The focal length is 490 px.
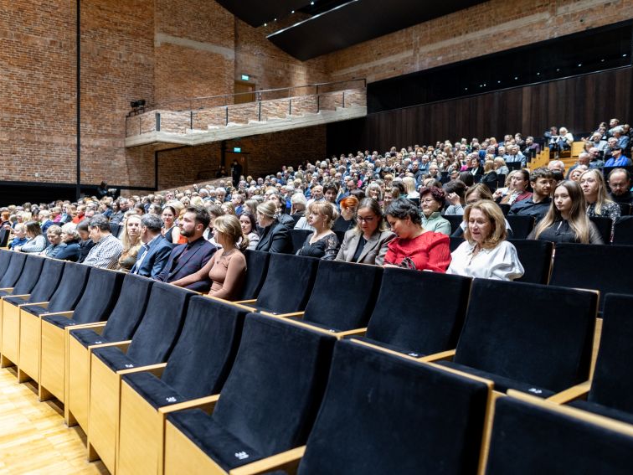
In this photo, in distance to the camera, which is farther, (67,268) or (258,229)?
(258,229)

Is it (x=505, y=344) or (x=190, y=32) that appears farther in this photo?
(x=190, y=32)

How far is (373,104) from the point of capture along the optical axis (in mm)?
11907

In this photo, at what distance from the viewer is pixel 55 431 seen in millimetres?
1833

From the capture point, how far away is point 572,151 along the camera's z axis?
772 centimetres

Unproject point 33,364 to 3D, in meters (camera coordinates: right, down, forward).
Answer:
(-1.29, 0.58, 2.22)

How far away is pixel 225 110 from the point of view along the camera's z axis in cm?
1034

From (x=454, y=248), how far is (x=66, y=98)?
9416 millimetres

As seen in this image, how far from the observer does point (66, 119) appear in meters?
9.59

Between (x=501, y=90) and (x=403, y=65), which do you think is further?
(x=403, y=65)

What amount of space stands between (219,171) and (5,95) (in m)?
4.28

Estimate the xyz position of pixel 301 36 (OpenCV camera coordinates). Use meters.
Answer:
(-0.37, -4.79, 11.62)

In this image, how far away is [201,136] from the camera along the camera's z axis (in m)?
9.94

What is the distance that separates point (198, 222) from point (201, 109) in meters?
8.34

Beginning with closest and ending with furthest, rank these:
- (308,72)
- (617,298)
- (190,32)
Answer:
(617,298) < (190,32) < (308,72)

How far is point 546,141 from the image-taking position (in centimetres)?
805

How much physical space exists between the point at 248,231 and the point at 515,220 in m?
1.63

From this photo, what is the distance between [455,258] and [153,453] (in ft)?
4.20

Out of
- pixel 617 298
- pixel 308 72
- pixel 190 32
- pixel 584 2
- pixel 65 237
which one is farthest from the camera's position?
pixel 308 72

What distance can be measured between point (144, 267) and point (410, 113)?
9.35 metres

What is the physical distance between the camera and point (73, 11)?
9.54m

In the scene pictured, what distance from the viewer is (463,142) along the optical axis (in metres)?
8.13

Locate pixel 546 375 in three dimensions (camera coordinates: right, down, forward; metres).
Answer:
(0.54, 0.32, 1.14)
